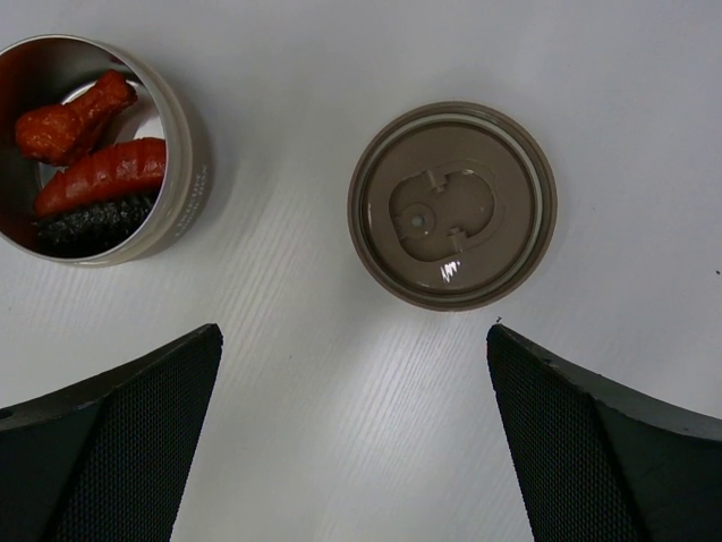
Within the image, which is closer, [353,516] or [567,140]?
[567,140]

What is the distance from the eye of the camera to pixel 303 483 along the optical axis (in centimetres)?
28.6

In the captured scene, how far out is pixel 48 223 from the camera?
0.764 ft

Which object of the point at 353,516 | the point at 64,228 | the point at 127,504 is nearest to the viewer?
the point at 127,504

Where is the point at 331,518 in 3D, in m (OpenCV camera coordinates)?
(-0.019, 0.163, 0.288)

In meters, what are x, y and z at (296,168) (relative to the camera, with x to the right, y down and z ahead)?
(-0.039, -0.062, 0.268)

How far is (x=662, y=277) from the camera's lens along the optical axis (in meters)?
0.266

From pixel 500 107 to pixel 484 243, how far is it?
3.17 inches

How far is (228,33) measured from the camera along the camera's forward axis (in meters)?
0.262

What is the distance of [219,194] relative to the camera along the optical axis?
0.271m

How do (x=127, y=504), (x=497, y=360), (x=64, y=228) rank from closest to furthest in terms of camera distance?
(x=127, y=504) → (x=497, y=360) → (x=64, y=228)

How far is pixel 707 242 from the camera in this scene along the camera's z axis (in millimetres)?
263

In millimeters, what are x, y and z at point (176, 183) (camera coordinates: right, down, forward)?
(-94, -45, 226)

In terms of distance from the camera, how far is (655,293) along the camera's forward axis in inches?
10.50

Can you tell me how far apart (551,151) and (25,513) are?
276mm

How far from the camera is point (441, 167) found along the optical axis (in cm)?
25.8

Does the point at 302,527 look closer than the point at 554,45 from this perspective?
No

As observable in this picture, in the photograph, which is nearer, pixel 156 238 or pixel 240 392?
pixel 156 238

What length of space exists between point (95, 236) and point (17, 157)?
70 millimetres

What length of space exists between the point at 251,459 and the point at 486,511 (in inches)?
6.17

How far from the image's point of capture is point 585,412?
3.43 inches

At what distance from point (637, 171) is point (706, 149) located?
0.135 ft

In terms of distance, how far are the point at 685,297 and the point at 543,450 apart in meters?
0.223
